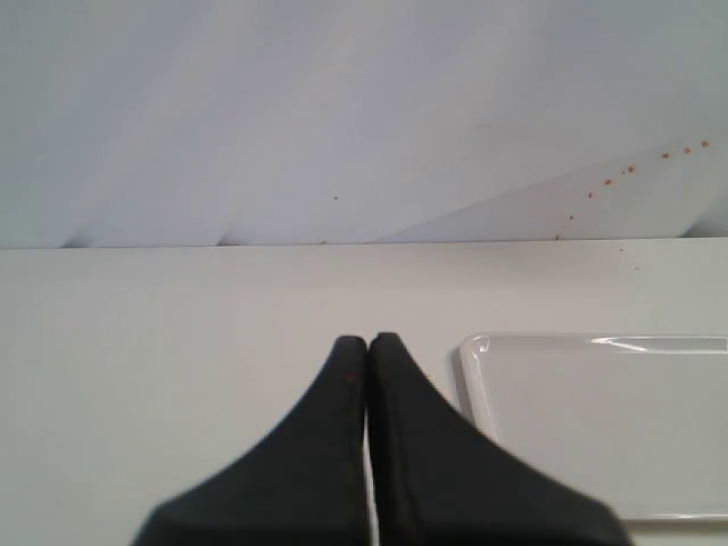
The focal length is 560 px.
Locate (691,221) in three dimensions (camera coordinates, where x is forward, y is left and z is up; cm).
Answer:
(73.6, -42.8, 3.5)

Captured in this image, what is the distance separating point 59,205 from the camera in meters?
0.680

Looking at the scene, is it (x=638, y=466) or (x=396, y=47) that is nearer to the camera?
(x=638, y=466)

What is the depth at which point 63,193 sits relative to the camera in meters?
0.672

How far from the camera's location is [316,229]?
70.9 centimetres

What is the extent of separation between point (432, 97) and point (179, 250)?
362mm

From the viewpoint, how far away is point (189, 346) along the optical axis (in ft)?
1.689

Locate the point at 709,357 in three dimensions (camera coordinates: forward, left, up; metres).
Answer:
(0.486, -0.298, -0.094)

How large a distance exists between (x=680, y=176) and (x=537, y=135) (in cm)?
19.7

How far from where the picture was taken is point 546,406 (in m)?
0.433

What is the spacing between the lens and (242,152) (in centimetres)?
65.3

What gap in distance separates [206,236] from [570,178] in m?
0.457

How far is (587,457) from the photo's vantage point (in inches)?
15.19

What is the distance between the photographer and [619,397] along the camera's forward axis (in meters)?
0.442

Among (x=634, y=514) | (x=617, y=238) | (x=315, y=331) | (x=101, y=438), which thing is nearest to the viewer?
(x=634, y=514)

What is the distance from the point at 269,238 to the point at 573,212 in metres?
0.389

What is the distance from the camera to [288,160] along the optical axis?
66.0 cm

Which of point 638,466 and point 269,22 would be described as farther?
point 269,22

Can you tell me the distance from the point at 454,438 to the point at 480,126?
1.985 feet

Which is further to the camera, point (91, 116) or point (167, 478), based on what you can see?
point (91, 116)

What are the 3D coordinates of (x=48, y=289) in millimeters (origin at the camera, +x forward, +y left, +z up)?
(619, 343, -45)

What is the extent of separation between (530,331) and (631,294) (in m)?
0.146

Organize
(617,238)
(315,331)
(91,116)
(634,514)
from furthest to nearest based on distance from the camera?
1. (617,238)
2. (91,116)
3. (315,331)
4. (634,514)
